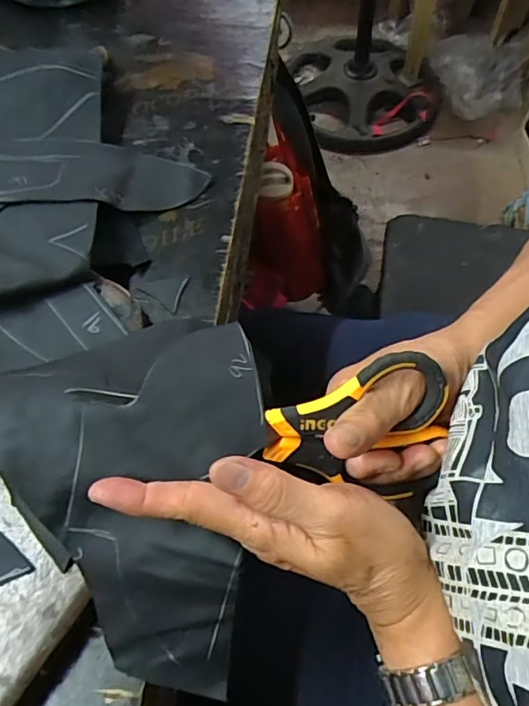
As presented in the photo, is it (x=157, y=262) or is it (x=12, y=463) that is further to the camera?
(x=157, y=262)

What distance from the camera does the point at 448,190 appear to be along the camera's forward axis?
1.368 m

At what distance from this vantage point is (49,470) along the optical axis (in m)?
0.254

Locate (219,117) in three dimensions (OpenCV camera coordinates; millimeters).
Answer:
(-38, -205, 459)

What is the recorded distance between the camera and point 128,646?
0.266m

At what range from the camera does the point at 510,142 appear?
139.2 centimetres

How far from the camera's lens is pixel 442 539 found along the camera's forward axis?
0.243m

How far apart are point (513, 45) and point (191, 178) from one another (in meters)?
1.427

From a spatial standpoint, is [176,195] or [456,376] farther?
[176,195]

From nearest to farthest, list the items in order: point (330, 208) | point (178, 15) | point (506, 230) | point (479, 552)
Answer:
point (479, 552)
point (178, 15)
point (506, 230)
point (330, 208)

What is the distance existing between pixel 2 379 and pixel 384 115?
146.0cm

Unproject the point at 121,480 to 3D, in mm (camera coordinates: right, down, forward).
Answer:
(-66, 60, 248)

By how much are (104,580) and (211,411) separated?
96 mm

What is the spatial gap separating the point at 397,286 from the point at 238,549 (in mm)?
458

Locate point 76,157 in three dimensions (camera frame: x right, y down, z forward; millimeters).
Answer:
(-140, -146, 403)

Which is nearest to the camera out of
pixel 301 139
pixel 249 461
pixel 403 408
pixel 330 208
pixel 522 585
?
pixel 522 585

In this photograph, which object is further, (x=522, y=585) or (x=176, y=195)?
(x=176, y=195)

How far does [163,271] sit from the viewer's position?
385 mm

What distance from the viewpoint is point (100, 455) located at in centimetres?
25.8

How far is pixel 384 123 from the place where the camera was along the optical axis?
1.462m

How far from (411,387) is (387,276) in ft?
1.317

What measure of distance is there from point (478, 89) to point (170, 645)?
159.0 cm

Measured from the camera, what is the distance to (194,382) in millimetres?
273
